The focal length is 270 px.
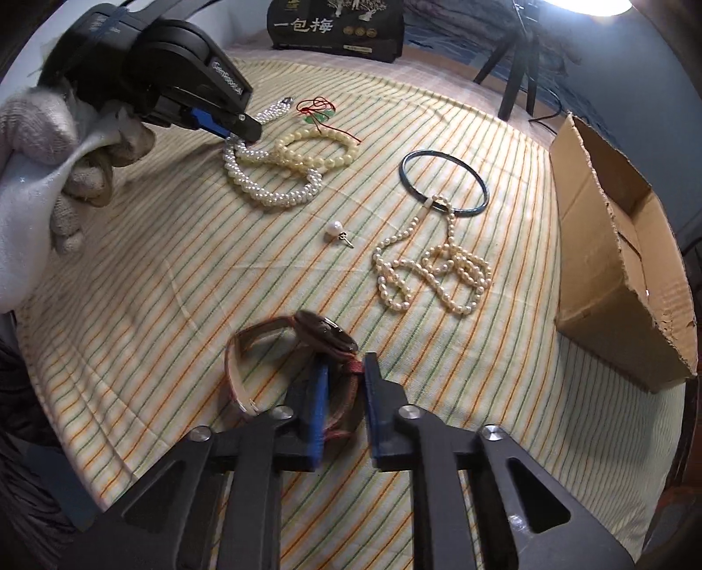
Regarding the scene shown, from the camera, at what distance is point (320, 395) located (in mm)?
85

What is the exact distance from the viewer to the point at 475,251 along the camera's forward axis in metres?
0.15

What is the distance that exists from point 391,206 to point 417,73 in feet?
0.99

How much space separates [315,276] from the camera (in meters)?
0.14

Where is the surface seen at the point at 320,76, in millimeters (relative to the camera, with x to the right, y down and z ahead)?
(-30, -265, 254)

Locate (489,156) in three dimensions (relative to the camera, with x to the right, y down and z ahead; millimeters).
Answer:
(132, -123, 199)

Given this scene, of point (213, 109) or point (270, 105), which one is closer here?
point (213, 109)

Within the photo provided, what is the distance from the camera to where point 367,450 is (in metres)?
0.11

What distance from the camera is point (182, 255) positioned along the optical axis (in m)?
0.14

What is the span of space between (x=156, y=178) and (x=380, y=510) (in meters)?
0.28

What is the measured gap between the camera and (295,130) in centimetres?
19.8

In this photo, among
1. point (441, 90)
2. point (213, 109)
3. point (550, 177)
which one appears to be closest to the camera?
point (213, 109)

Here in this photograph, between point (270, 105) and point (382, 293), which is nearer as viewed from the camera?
point (382, 293)

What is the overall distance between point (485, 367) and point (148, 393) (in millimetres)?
182

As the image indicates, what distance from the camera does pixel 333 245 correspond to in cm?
15.0

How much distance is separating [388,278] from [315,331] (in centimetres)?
5.5

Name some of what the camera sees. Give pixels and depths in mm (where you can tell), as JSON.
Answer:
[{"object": "wristwatch", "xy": [306, 337], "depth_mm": 107}, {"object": "pearl necklace", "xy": [432, 276]}, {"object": "open cardboard box", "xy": [614, 262]}]

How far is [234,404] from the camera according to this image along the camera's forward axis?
11.3cm
